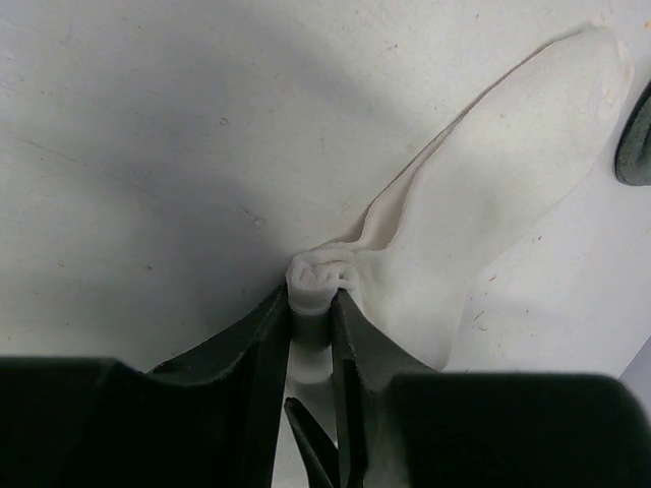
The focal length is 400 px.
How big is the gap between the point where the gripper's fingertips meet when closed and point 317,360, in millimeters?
30

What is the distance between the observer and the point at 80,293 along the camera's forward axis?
0.111m

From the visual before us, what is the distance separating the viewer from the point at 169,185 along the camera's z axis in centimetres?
11.1

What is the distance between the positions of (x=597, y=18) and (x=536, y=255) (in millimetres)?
131

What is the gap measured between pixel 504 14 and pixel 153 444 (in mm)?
174

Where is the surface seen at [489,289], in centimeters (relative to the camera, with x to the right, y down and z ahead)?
(9.9, 2.5, 23.7)

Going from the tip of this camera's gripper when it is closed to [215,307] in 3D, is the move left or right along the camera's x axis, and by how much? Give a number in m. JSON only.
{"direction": "left", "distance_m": 0.032}

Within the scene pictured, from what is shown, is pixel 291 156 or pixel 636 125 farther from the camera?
pixel 636 125

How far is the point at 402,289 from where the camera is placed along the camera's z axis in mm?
177

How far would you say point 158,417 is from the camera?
35 mm

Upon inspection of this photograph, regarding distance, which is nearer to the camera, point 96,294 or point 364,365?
point 364,365

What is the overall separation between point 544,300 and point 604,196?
3.22 inches

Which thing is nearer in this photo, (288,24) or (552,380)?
(552,380)

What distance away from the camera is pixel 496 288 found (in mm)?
242

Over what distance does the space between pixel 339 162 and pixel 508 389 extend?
0.370 ft

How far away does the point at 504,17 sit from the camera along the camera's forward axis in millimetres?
148

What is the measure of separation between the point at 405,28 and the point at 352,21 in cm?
2.1

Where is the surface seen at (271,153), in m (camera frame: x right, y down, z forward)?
(-0.016, -0.029, 0.123)

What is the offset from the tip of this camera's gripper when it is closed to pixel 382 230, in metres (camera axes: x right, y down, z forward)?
(0.029, -0.024, 0.010)

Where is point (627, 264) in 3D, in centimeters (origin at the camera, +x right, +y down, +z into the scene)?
(27.3, 1.6, 35.5)

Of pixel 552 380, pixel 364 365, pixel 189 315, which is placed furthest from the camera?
pixel 189 315

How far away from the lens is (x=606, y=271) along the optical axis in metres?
0.335

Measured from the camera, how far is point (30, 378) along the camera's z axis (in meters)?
0.033

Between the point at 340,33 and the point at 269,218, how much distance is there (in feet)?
0.199

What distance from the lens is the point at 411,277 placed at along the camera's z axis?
0.180m

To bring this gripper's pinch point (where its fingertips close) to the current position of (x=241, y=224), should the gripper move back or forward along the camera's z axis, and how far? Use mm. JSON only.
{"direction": "back", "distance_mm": 21}

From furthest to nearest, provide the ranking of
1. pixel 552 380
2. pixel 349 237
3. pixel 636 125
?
pixel 636 125 > pixel 349 237 > pixel 552 380
